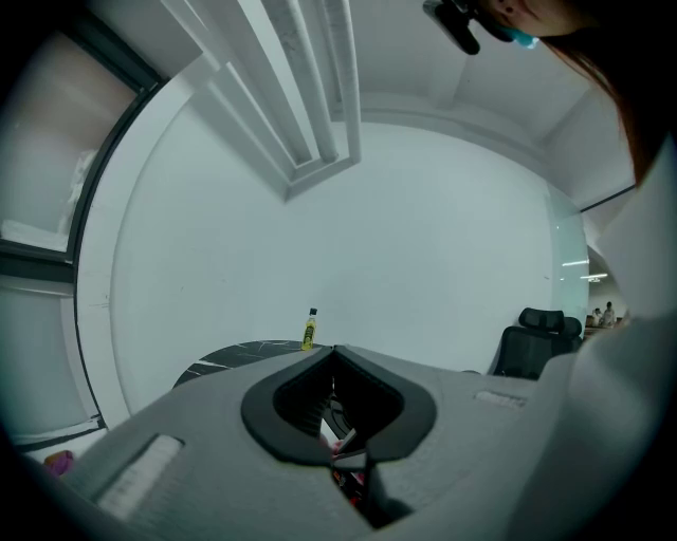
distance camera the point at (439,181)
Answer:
101.3 centimetres.
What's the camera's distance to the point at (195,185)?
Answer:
50.0 centimetres.
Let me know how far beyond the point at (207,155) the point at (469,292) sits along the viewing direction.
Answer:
39.9 centimetres.
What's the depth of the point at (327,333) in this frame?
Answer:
104.4 centimetres.
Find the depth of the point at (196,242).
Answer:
57.4 centimetres.
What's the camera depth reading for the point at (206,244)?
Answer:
63.1 centimetres.
